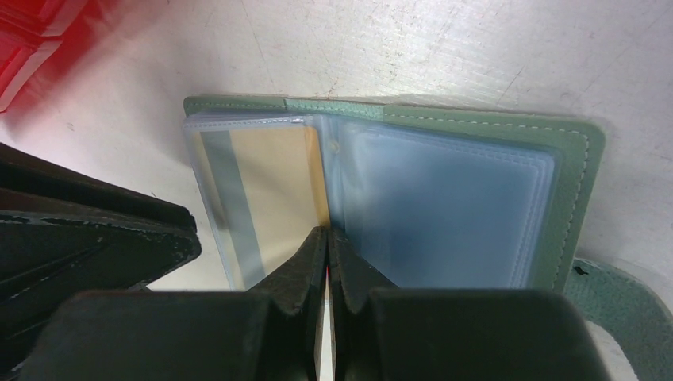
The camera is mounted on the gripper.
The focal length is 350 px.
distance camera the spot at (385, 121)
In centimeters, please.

Depth: 11.6 centimeters.

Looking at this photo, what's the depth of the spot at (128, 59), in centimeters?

Close to 17.6 centimeters.

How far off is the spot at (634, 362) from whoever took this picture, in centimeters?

That's 9.7 centimeters.

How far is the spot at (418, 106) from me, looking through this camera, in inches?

Roughly 4.3 inches.

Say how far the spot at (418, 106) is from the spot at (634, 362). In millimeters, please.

Best guess: 97 millimeters.

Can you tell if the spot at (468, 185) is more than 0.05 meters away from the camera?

yes

